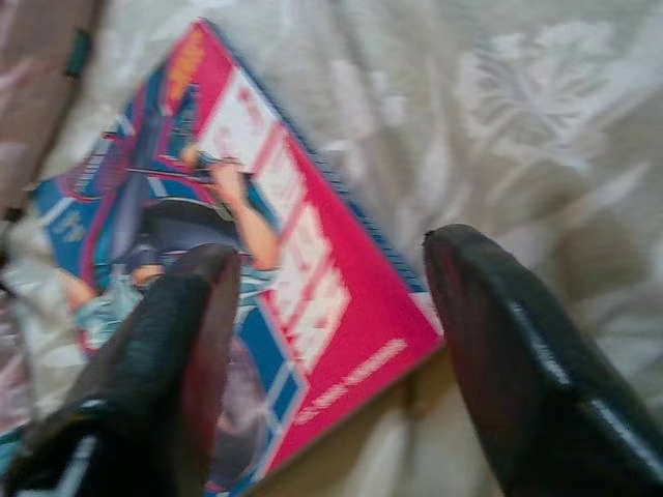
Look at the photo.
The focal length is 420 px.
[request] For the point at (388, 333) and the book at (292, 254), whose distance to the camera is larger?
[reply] The book at (292, 254)
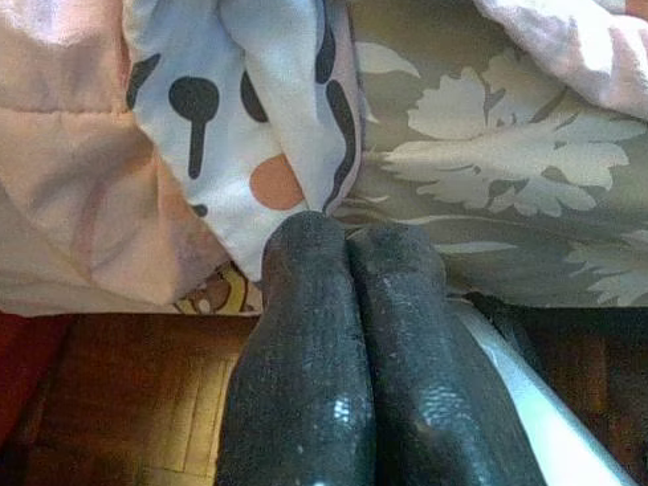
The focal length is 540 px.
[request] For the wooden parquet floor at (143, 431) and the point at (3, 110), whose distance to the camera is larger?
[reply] The wooden parquet floor at (143, 431)
